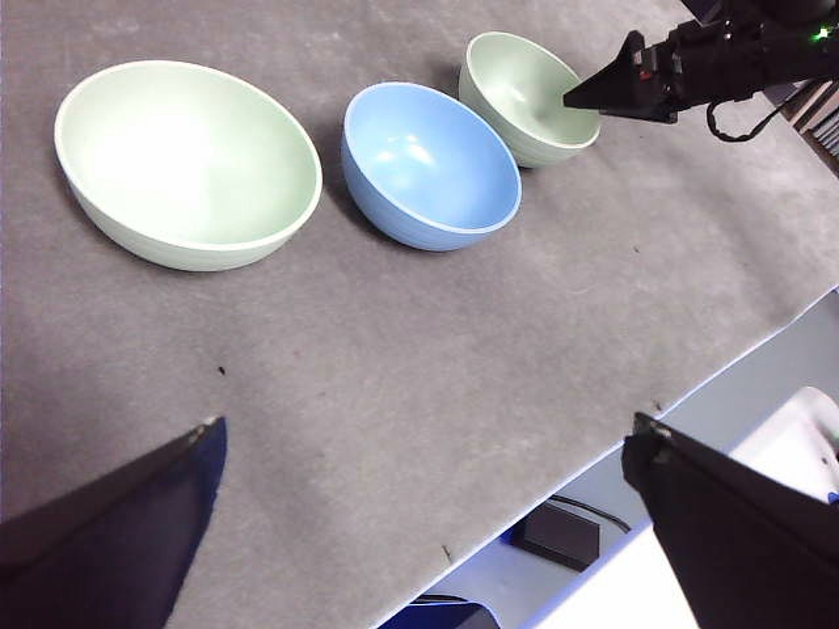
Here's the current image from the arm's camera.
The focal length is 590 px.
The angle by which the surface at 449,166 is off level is 43 deg.
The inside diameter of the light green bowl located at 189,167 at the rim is 13.0 cm.
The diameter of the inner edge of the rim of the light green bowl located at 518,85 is 13.4 cm.
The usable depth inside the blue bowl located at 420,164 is 5.2 cm.
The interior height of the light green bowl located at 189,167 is 5.1 cm.
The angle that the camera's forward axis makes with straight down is 40 deg.
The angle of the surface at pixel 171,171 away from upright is 74 deg.
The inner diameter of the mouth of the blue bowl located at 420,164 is 13.7 cm.
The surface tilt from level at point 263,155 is 57 deg.
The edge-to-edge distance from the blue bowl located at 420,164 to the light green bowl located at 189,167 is 2.0 cm.
